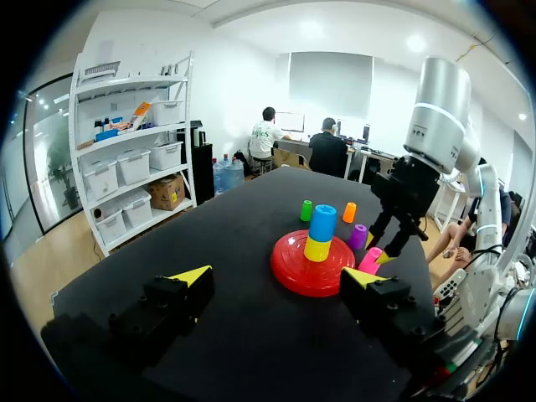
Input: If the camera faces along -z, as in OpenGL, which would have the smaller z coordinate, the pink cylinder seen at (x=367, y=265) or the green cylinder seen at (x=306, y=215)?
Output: The green cylinder.
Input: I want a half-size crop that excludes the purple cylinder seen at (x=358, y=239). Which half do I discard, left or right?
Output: Right.
